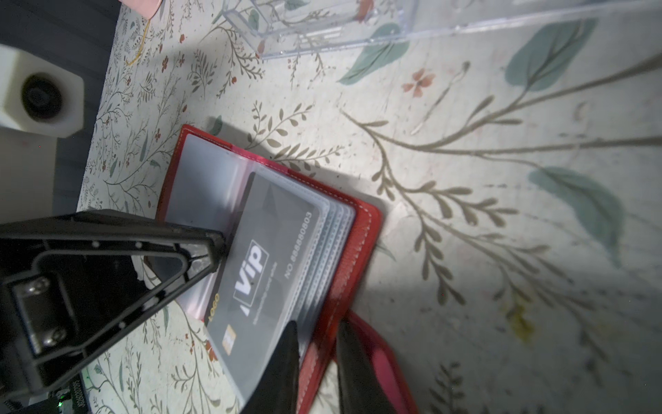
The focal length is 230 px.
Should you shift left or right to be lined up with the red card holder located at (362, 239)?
Right.
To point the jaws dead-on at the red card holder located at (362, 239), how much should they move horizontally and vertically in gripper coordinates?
0.6 inches to the right, 1.4 inches up.
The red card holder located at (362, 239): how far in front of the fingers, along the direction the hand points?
0.6 inches.
